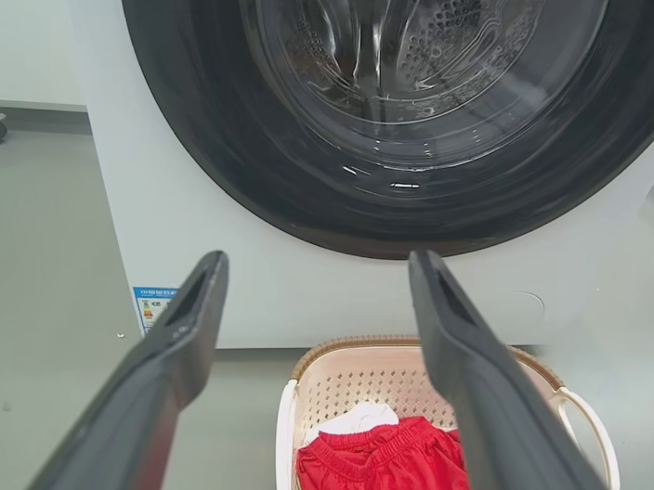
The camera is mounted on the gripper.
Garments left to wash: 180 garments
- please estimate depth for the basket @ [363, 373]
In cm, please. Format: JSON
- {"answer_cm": 51.6}
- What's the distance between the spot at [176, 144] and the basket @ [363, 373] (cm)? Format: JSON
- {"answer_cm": 32.0}
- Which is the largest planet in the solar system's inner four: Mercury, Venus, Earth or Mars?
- Earth
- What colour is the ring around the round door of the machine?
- Black
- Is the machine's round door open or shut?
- The round door is shut.
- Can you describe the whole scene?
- A white front-loading washing machine with a round glass door stands on a grey-green floor. In front of it is a light-coloured basket holding red and white fabric. Two dark gripper fingers reach into the view from the bottom.
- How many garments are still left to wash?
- There are 180 garments left to wash.
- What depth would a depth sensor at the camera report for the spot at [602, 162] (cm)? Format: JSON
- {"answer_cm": 45.8}
